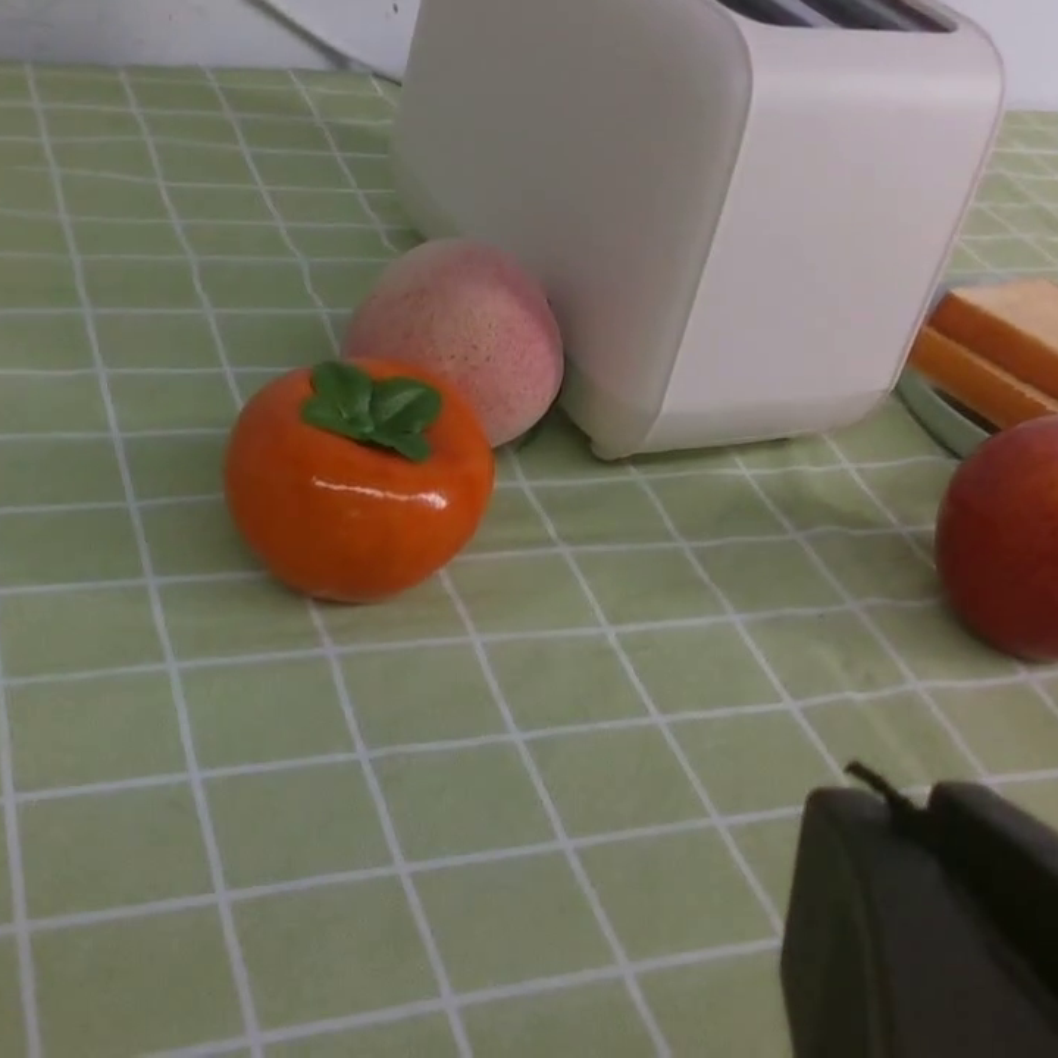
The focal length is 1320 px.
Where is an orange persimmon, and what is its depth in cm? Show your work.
Position in the image: (357, 453)
Opposite edges: (240, 534), (476, 416)
Size in the image = sqrt((476 - 240)^2 + (534 - 416)^2) = 264 px
True size: about 7.8 cm
Distance from the camera = focal length * true size / size in the image = 1320 * 7.8 / 264 = 39.0 cm
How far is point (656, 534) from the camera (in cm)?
44.9
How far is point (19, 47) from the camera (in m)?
0.682
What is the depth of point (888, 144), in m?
0.417
